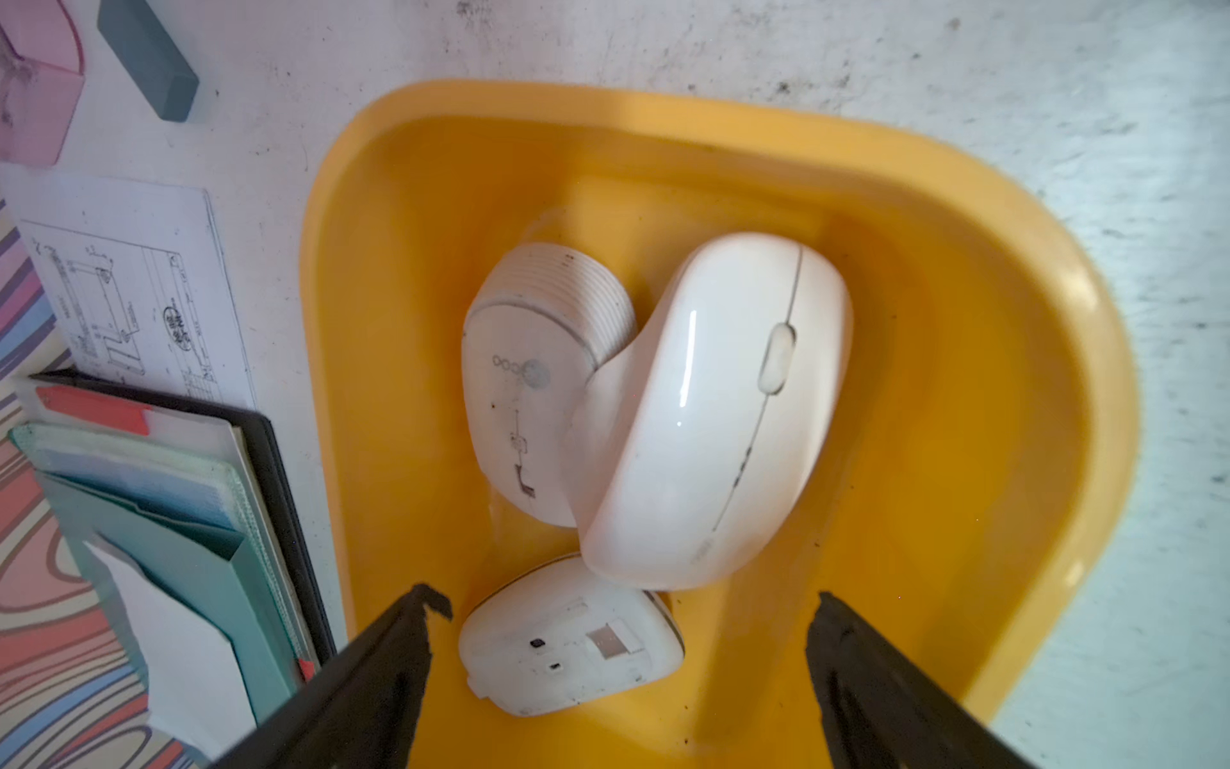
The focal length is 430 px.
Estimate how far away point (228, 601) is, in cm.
25.2
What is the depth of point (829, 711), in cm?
8.6
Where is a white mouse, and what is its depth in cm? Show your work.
Location: (698, 425)
Edges: (621, 582), (792, 241)
Size in the image = sqrt((792 - 621)^2 + (582 - 241)^2) = 381 px
True size ≈ 8.9 cm
Distance = focal length * true size / size in the image = 430 * 8.9 / 381 = 10.0 cm
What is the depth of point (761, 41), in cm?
11.1
